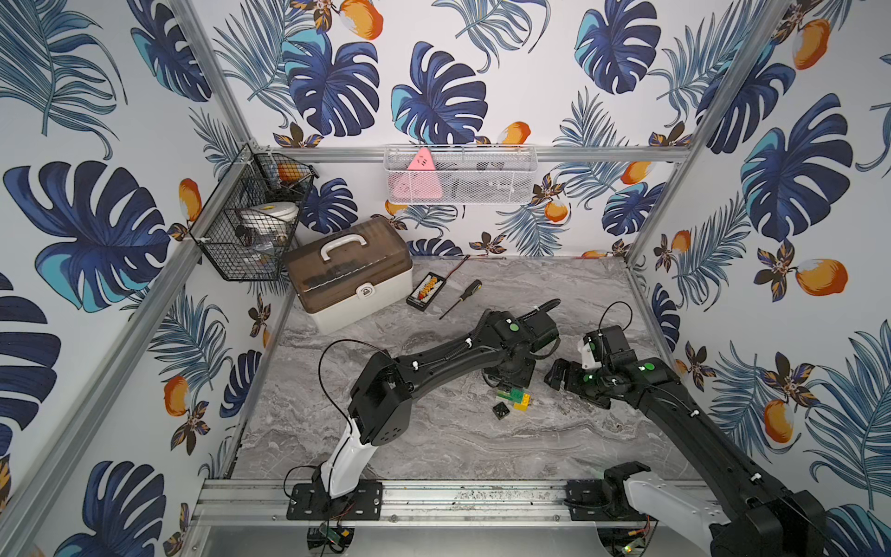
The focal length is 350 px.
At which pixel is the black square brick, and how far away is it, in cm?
(500, 411), 87.2 cm
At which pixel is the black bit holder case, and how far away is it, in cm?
(426, 290), 111.4 cm
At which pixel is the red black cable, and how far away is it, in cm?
(466, 258), 123.4 cm
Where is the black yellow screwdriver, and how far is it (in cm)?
(471, 289), 111.6 cm
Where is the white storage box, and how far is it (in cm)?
(345, 277), 90.1 cm
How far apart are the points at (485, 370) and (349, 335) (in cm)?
47.1
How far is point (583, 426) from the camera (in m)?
0.87
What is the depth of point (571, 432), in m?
0.86
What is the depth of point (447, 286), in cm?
115.8
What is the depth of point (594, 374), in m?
0.68
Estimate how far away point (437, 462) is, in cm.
81.7
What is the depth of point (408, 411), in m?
0.49
